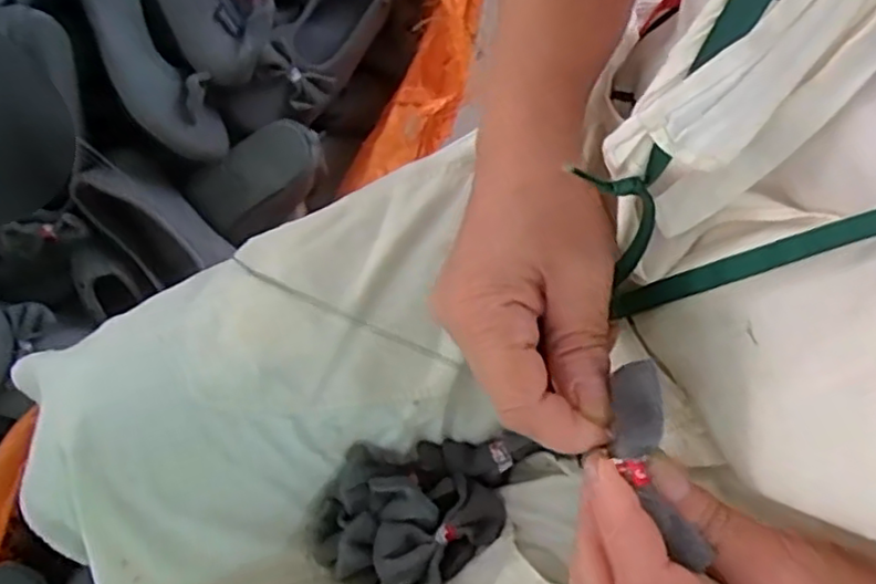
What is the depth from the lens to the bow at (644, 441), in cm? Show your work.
Opposite edges: (631, 361), (696, 572)
True span across the line of sight ≈ 7.6 cm
Apparent span = √((696 - 631)² + (572 - 361)²) = 221 px
Focal length ≈ 710 px
Distance from the camera = focal length · true span / apparent span = 710 · 7.6 / 221 = 24.4 cm
